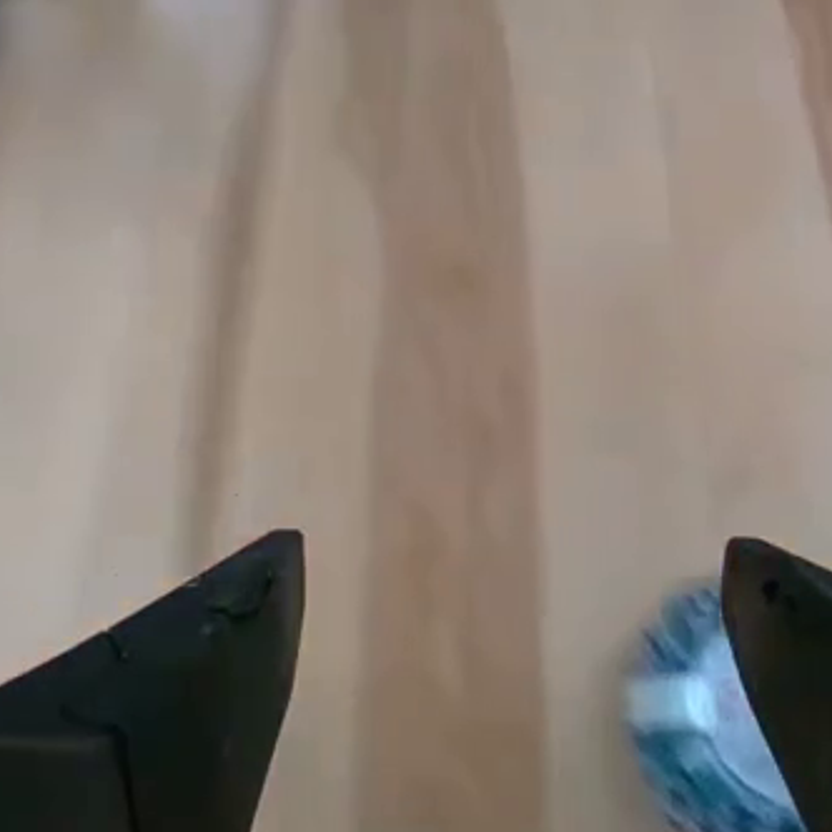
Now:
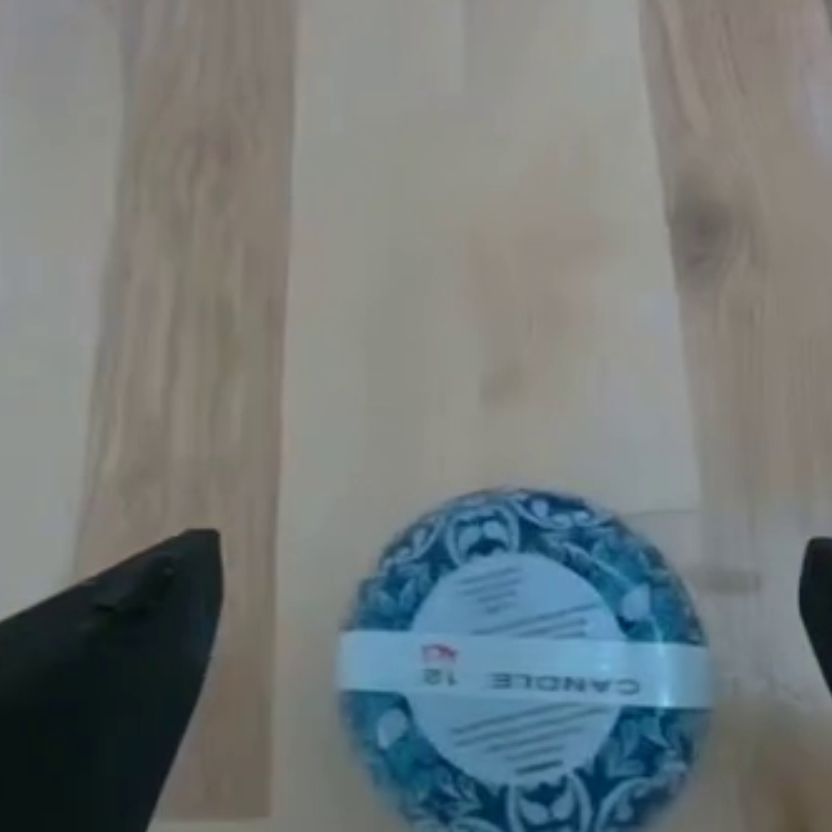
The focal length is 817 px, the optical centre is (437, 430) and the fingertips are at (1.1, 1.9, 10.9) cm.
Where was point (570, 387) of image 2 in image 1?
[787, 489]
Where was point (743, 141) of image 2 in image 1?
out of view
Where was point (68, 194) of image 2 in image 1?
[341, 317]
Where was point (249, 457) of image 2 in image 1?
[514, 545]
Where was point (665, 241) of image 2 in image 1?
out of view
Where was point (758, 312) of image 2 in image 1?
out of view
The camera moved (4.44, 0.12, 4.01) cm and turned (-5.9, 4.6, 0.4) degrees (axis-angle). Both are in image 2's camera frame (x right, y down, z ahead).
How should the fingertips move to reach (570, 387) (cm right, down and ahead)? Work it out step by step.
In image 1: (787, 489)
Lens distortion: small
Without the rotation = (787, 489) rotated by (5.9, -4.6, -0.4) degrees = (711, 402)
Disparity in x = 711 - 570 = 141 px
Pixels from centre = 711 - 437 = 274 px
Depth = (focal length × move right - pixels from centre × move ahead) / disparity = (817 × 4.44 - 274 × 4.01) / 141 = (3627.48 - 1098.74) / 141 = 2528.74 / 141 = 17.9 cm
Right of the camera = (x - centre x) × depth / focal length = (570 - 437) × 17.9 / 817 = 2.9 cm
Down from the camera = (y - centre y) × depth / focal length = (387 - 430) × 17.9 / 817 = -0.9 cm
Offset = (right, down, depth) - fingertips = (2.9, -0.9, 17.9) - (1.1, 1.9, 10.9) = (1.8, -2.8, 7.0) cm
Between the fingers? no
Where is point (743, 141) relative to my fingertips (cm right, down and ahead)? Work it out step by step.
In image 1: out of view, so can't triangulate
Estimated depth ≈ 18.6 cm
Right of the camera = (x - centre x) × depth / focal length = (743 - 437) × 18.6 / 817 = 7.0 cm
Down from the camera = (y - centre y) × depth / focal length = (141 - 430) × 18.6 / 817 = -6.6 cm
Offset = (right, down, depth) - fingertips = (7.0, -6.6, 18.6) - (1.1, 1.9, 10.9) = (5.9, -8.5, 7.7) cm
Between the fingers? no
